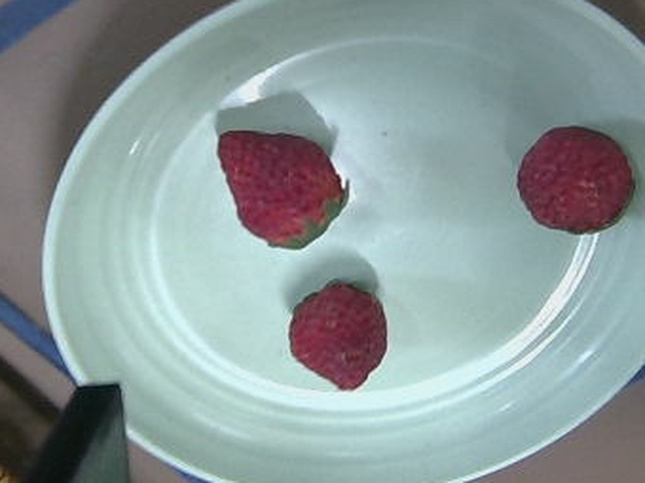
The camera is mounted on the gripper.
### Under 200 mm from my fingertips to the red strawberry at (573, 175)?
Yes.

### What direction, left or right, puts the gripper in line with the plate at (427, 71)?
Right.

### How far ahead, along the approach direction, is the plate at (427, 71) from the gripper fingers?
Approx. 100 mm.

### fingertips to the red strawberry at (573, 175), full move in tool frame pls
55 mm to the right, 22 mm up, 95 mm forward.

